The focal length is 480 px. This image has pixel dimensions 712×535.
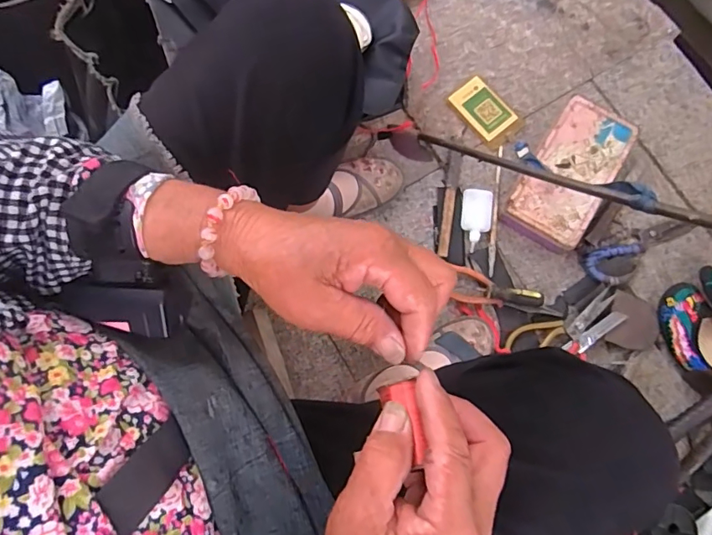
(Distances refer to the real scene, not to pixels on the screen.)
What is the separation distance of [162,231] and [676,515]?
66.0 centimetres

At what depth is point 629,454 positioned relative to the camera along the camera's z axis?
272mm

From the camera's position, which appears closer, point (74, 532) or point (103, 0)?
point (74, 532)

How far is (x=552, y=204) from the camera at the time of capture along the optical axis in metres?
0.688

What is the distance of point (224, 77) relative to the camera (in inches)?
12.44

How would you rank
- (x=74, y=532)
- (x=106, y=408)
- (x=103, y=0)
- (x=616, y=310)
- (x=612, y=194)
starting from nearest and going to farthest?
(x=74, y=532) → (x=106, y=408) → (x=612, y=194) → (x=103, y=0) → (x=616, y=310)

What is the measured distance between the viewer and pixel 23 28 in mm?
566

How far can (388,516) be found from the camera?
0.221 metres

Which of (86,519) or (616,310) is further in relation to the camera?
(616,310)

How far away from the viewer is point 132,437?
248 mm

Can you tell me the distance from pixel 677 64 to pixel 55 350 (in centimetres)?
90.2

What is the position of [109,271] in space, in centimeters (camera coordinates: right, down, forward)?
(-13.9, 0.2, 27.2)

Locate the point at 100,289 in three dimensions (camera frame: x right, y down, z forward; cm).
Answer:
(-14.8, 1.3, 27.9)

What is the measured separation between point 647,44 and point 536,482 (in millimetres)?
765

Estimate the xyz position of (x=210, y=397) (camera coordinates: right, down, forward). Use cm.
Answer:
(-8.8, 7.9, 29.1)

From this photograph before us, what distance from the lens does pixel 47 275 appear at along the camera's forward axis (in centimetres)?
27.4

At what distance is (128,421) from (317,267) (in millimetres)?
130

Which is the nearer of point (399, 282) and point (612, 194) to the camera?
point (399, 282)

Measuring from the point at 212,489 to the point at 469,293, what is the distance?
50.0 centimetres

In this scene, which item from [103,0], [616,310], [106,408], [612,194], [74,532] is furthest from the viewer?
[616,310]

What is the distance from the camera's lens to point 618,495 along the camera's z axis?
0.274 metres

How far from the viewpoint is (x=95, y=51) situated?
1.762ft

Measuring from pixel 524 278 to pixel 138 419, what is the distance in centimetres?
58.9
